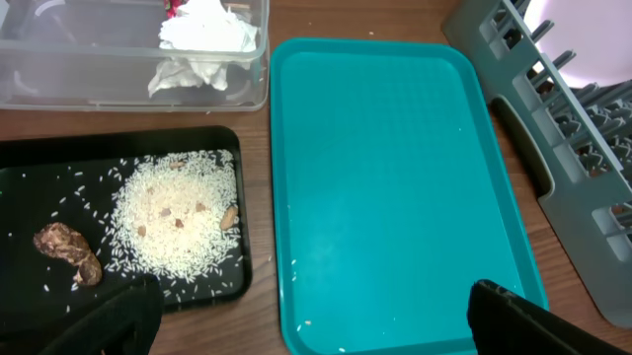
1. What distance lies between the black tray at pixel (227, 143) and the tips of the gripper in cm? Number only.
31
